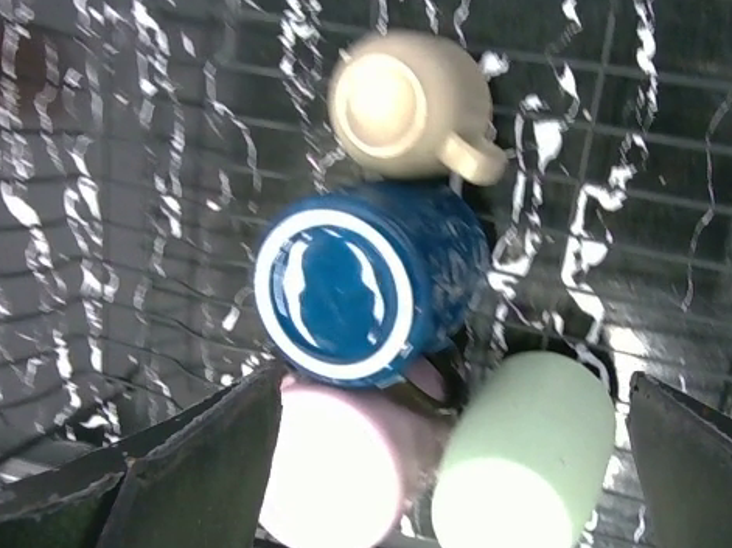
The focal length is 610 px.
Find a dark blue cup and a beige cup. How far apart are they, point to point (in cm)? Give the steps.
Dark blue cup: pixel (369, 270), depth ≈ 24.1 cm
Beige cup: pixel (411, 101), depth ≈ 25.0 cm
Offset across the image ≈ 7.2 cm
Depth offset = 25.0 − 24.1 = 0.9 cm
Straight-line distance = √(offset across the image² + depth offset²) = √(7.2² + 0.9²) = 7.3 cm
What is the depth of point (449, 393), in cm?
31.1
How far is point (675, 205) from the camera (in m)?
0.306
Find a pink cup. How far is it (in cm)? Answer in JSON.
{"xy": [355, 454], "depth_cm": 26.0}
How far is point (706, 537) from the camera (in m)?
0.102
